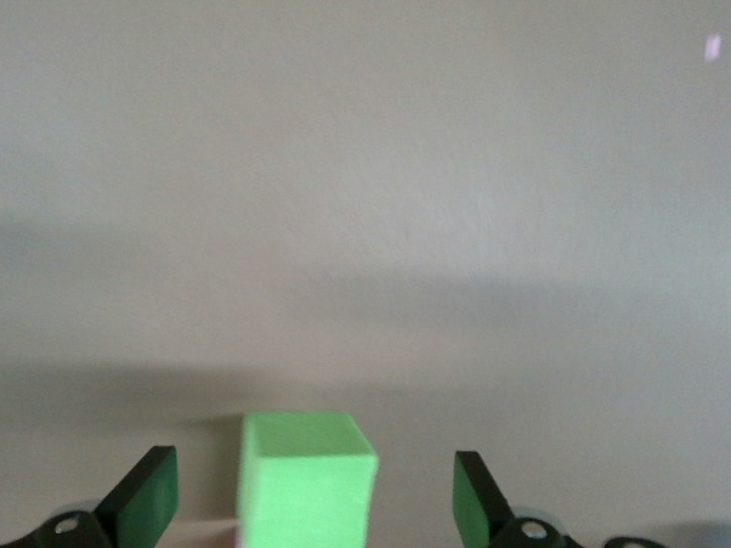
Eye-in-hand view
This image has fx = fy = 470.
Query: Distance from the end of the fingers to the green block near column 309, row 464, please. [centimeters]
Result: 4.5 centimetres
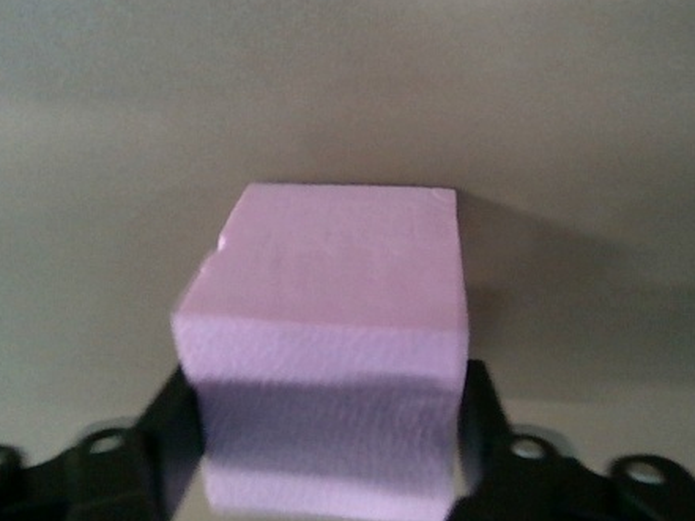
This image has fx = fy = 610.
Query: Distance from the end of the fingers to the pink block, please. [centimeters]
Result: 5.7 centimetres
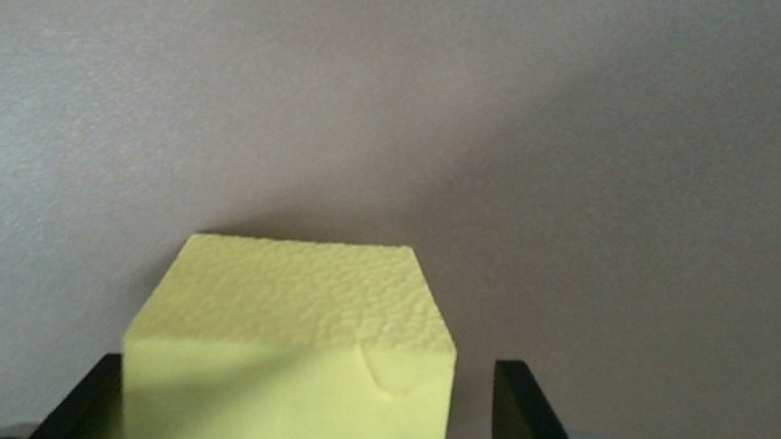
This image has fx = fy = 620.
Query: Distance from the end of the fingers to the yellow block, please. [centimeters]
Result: 5.9 centimetres
